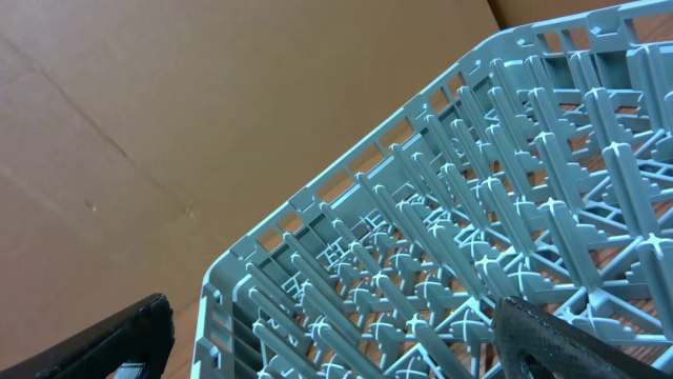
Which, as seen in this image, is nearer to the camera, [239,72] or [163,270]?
[239,72]

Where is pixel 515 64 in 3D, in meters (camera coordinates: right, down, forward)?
(0.228, -0.154, 0.423)

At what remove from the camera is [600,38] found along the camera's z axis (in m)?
0.326

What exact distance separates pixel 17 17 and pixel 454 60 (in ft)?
2.260

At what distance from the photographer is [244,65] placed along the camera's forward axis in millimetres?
553

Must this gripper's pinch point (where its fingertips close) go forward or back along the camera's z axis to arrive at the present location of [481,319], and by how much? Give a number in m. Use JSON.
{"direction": "forward", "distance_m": 0.154}

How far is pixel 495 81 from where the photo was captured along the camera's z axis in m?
0.447

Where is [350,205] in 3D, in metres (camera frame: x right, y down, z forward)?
(0.022, 0.023, 0.442)

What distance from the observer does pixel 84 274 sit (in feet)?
1.901

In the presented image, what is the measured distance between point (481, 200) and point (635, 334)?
155mm

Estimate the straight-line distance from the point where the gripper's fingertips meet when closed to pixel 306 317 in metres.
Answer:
0.297

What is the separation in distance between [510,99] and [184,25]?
1.569 ft

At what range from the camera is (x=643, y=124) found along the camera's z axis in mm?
295

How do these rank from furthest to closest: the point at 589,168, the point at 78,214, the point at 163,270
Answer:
the point at 163,270 → the point at 78,214 → the point at 589,168

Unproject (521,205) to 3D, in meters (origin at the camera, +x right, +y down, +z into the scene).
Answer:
(0.158, 0.015, 0.285)

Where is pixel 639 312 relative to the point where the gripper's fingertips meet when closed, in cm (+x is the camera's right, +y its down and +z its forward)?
(17.5, 3.6, 9.8)

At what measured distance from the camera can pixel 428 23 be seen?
614 millimetres

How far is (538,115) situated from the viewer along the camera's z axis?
14.21 inches

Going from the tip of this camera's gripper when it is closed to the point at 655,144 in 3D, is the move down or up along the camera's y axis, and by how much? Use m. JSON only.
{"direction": "up", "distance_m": 0.069}

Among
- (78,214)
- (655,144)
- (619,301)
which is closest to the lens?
(619,301)

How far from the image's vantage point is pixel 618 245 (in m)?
0.231

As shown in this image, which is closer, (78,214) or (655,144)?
(655,144)

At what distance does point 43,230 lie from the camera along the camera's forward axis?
0.543 meters

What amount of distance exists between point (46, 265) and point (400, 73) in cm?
69.1

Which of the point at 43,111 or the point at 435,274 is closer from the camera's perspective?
the point at 435,274

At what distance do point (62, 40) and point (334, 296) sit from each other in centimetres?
52.3

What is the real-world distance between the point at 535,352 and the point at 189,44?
584mm
